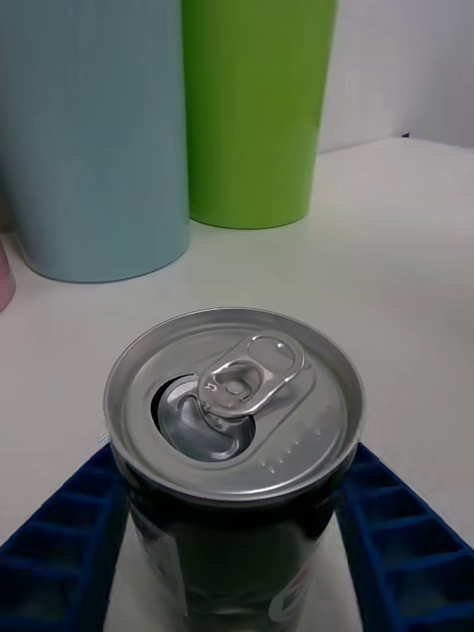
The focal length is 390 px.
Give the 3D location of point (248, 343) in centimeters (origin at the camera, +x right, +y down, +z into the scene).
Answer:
(0.3, 0.6, 9.0)

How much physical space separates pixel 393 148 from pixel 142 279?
22.92 inches

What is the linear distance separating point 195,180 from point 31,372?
0.787ft

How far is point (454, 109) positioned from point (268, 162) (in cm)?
76.0

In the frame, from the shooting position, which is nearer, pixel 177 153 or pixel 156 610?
pixel 156 610

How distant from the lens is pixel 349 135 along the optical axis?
673 mm

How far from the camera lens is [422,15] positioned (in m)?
0.64

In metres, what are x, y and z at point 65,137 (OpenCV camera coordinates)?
(-0.109, -0.115, 0.246)

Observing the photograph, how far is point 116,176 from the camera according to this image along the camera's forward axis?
0.883 feet

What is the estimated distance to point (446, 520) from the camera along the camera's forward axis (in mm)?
157

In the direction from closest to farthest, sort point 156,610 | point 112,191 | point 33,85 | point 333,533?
point 156,610, point 333,533, point 33,85, point 112,191

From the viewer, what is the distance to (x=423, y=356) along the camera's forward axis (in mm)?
238

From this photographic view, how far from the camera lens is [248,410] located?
0.08 metres

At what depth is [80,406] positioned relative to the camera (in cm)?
20.8

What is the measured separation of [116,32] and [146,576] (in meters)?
0.28

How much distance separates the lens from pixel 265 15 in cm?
29.2

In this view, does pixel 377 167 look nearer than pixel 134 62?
No

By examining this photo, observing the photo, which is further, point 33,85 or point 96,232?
point 96,232

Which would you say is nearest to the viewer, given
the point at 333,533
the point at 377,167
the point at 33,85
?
the point at 333,533

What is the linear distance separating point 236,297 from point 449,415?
16.0cm

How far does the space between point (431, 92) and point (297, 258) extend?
672 mm

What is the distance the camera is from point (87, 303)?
0.29 m

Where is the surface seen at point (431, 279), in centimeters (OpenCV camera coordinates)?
(16.0, -3.1, 31.5)
